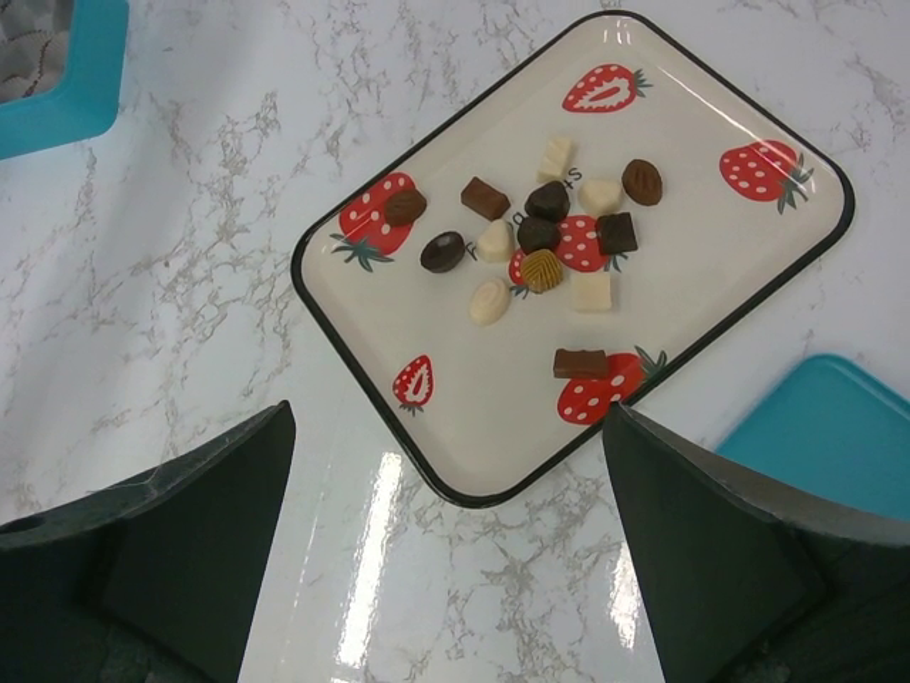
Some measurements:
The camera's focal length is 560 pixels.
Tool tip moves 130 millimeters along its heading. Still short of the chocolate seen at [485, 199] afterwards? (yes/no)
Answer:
yes
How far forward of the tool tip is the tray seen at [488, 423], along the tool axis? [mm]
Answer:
129 millimeters
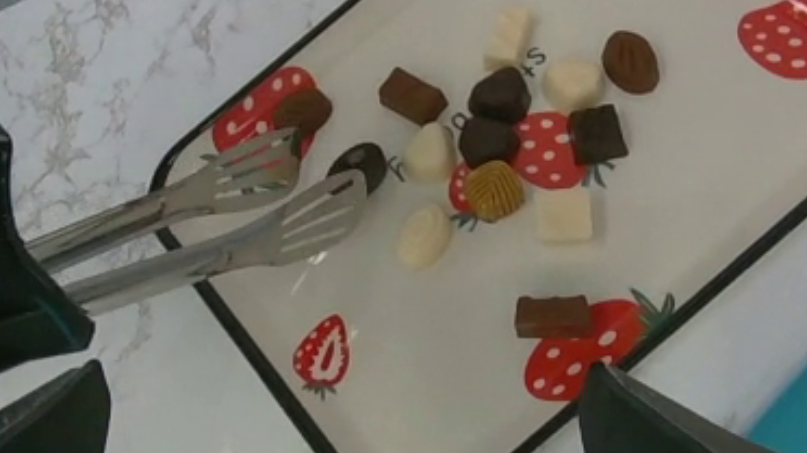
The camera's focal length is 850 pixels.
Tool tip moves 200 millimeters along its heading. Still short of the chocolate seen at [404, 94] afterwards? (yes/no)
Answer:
yes
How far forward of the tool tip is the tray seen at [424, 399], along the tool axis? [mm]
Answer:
145 millimeters
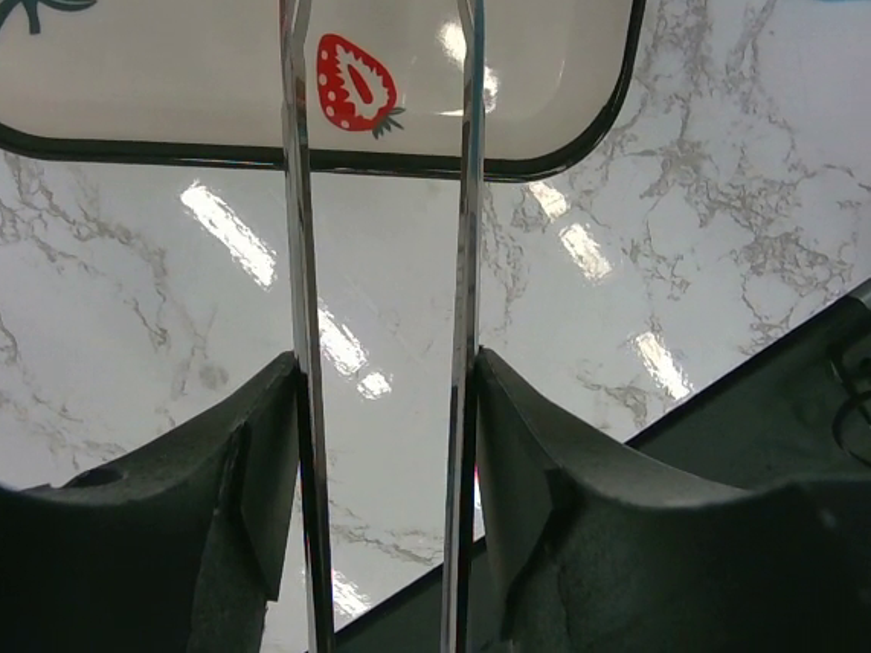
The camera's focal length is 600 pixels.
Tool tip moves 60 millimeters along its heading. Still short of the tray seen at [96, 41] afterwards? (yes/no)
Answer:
yes
